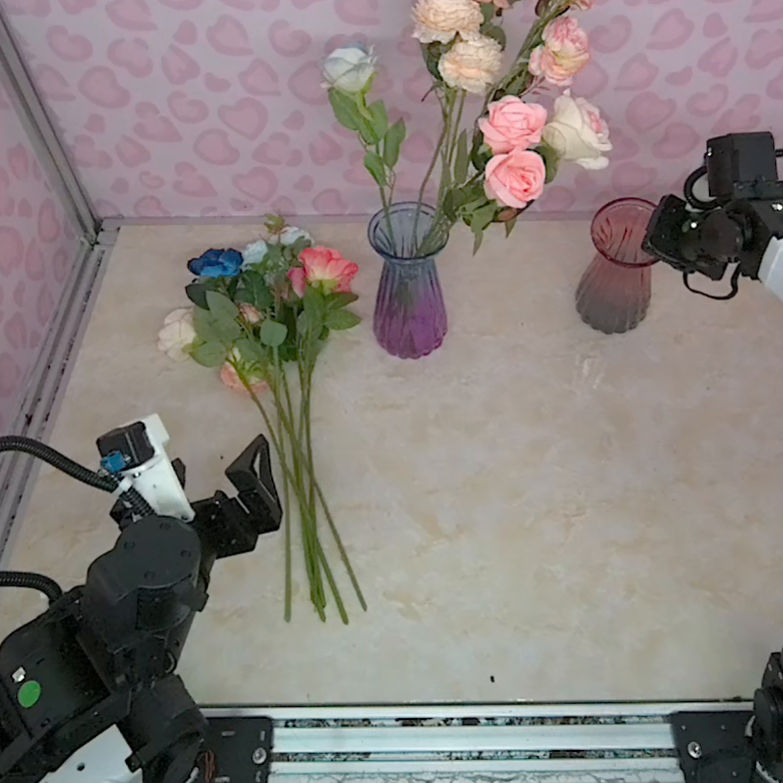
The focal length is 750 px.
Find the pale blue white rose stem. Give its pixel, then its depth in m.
(348, 73), 0.849 m
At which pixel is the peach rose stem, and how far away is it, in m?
(450, 29), 0.786 m
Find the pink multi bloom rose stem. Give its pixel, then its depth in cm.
(557, 49), 76.7 cm
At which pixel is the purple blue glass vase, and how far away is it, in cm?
(411, 235), 96.1 cm
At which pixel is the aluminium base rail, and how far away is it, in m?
(384, 757), 0.765 m
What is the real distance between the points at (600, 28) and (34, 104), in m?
0.80
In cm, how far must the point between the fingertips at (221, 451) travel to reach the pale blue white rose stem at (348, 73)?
43.5
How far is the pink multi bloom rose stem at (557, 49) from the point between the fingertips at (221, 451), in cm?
52.0
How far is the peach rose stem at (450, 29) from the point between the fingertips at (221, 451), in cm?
48.5
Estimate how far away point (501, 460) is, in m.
0.97
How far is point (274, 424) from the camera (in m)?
0.97
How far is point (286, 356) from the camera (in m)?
1.03
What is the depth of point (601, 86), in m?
1.09
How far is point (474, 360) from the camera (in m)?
1.06
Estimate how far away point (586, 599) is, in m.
0.85
